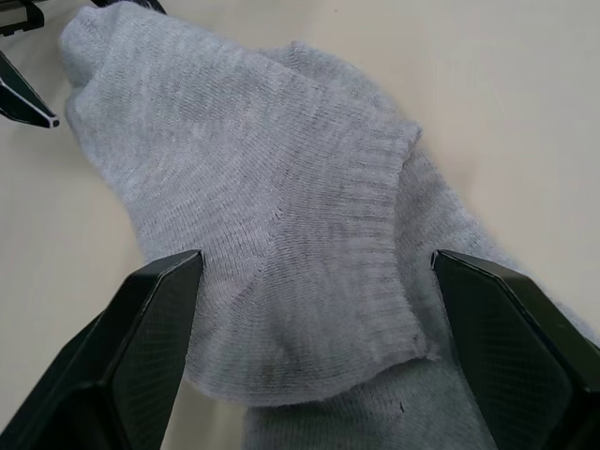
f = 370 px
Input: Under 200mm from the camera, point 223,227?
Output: yes
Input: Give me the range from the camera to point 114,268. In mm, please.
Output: Looks like 128mm.
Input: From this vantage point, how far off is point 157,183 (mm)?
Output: That's 125mm.
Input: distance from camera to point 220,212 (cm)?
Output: Roughly 10.9cm.
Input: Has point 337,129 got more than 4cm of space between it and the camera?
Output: yes
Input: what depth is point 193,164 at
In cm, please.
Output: Looks like 11.9cm.
